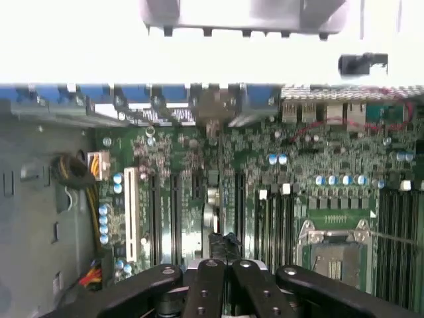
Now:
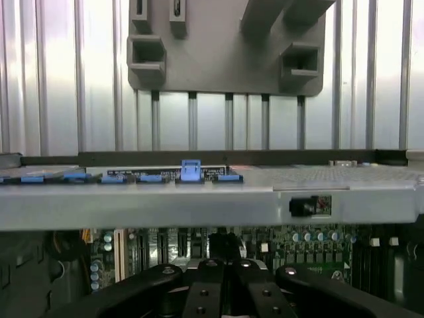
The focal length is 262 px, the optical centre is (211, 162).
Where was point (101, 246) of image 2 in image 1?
[111, 189]
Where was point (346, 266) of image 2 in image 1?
[372, 215]
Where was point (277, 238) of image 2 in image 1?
[298, 182]
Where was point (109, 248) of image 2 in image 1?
[119, 189]
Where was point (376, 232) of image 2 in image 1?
[406, 176]
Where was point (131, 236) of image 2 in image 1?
[142, 176]
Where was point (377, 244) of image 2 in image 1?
[408, 188]
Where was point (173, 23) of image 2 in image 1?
out of view
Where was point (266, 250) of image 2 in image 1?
[288, 191]
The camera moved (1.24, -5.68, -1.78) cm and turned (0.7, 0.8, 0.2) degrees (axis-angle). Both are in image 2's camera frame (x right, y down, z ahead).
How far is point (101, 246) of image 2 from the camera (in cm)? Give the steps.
Match in image 1: (111, 189)
Lens distortion: small
Corrected for the turn = (111, 189) rotated by (-0.7, -0.8, -0.2) degrees = (107, 193)
Shift in y = 193 - 246 = -53 px
Pixels from centre = 193 - 162 = 31 px
Depth = (focal length · move down - pixels from centre · move ahead) / shift = (262 · (-5.68) - 31 · (-1.78)) / (-53) = (-1488.16 - (-55.18)) / (-53) = -1432.98 / (-53) = 27.0 cm
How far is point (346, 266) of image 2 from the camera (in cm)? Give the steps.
Match in image 1: (372, 215)
Lens distortion: small
Corrected for the turn = (372, 215) rotated by (-0.7, -0.8, -0.2) degrees = (368, 217)
Shift in y = 217 - 266 = -49 px
Pixels from centre = 217 - 162 = 55 px
Depth = (focal length · move down - pixels from centre · move ahead) / shift = (262 · (-5.68) - 55 · (-1.78)) / (-49) = (-1488.16 - (-97.9)) / (-49) = -1390.26 / (-49) = 28.4 cm
